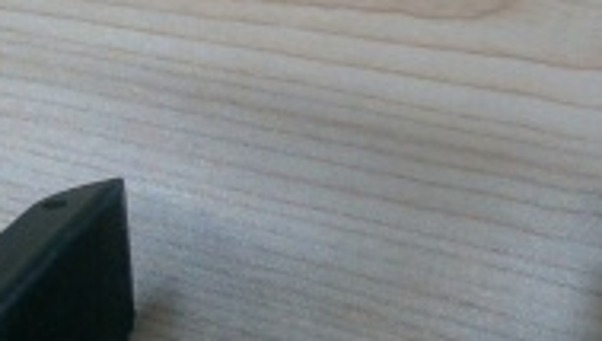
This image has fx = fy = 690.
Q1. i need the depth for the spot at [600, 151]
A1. It's roughly 0.114m from the lens.

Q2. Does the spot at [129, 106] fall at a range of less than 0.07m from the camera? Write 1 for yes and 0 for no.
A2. 0

